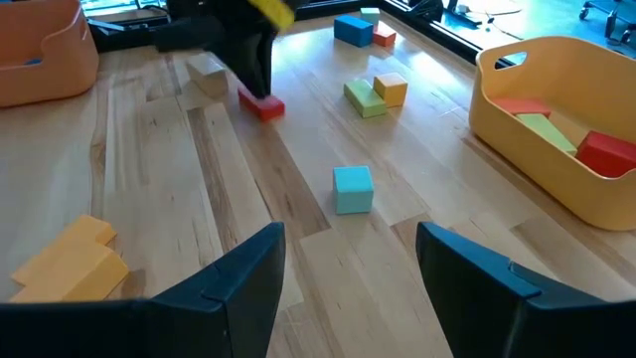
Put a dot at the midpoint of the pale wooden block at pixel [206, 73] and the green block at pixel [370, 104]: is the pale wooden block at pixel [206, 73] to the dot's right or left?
left
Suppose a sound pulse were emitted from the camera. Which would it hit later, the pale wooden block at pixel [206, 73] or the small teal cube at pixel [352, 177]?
the pale wooden block
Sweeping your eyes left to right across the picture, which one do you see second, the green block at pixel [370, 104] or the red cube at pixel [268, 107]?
the green block
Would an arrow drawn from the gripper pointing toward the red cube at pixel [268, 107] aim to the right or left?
left
